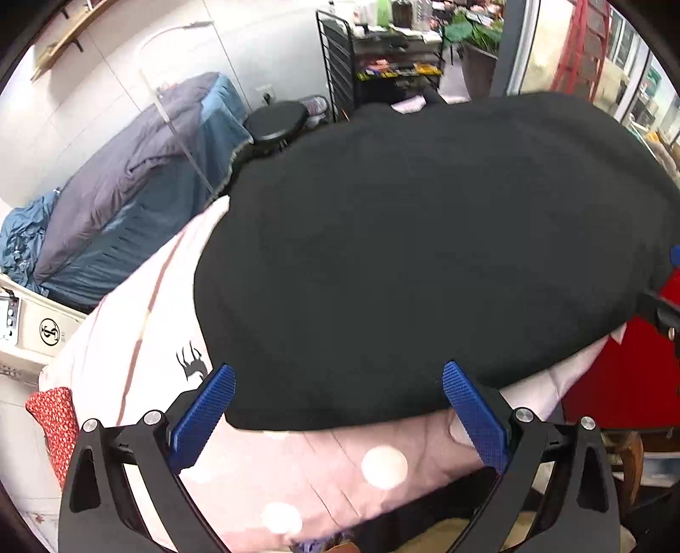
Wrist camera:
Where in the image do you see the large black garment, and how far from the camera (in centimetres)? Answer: (425, 255), 18.1cm
